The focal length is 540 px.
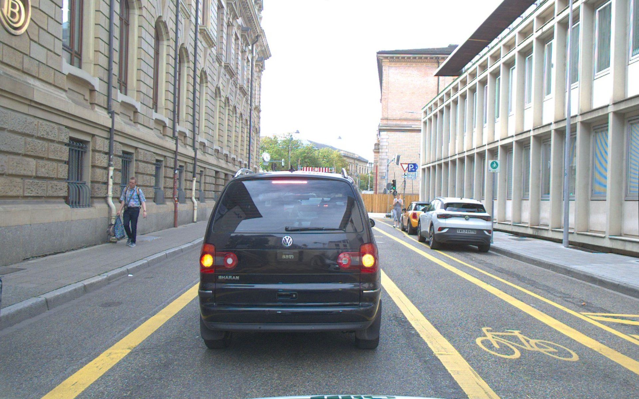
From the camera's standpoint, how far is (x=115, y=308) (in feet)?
24.8

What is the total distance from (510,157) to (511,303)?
18106 millimetres

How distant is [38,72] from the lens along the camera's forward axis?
1103 cm

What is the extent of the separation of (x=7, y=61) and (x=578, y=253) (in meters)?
14.7

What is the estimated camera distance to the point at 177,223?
22.0 metres

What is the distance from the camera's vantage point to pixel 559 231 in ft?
62.3

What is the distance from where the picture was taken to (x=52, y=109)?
37.5 ft

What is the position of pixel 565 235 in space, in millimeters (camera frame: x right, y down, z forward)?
(8024, 1256, 17913)

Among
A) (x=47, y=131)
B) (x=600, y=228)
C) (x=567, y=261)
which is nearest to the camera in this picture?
(x=47, y=131)

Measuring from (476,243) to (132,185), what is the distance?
10.1 meters

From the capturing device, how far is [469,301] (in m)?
8.17

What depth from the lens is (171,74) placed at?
21479mm

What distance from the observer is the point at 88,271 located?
389 inches

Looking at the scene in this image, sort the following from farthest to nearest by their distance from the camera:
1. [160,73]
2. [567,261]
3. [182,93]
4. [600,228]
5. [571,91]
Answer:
[182,93] → [160,73] → [571,91] → [600,228] → [567,261]

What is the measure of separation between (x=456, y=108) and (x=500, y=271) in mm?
24471

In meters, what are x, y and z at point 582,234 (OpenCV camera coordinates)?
(8.29, 1.17, 17.26)

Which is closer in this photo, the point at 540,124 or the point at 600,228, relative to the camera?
the point at 600,228

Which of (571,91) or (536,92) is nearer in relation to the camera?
(571,91)

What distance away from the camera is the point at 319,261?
4.74 meters

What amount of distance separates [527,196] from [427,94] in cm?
4336

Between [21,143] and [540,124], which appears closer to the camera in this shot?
[21,143]

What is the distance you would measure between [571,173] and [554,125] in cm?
176

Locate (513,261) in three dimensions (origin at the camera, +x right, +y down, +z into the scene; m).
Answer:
(5.06, 1.67, 14.38)
